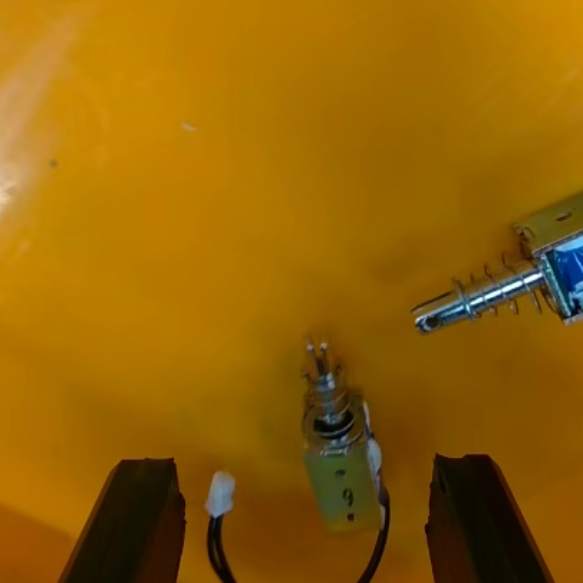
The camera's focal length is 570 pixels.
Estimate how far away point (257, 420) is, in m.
0.130
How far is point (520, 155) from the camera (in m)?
0.099
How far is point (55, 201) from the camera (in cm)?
10.1
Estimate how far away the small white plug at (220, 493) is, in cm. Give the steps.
Actual size ~ 1.1 cm
Edges: (217, 518), (223, 472)
Size in pixels = sqrt((223 - 217)**2 + (518 - 472)**2) = 46 px
Depth = focal length * actual size / size in pixels = 570 * 1.1 / 46 = 13.6 cm
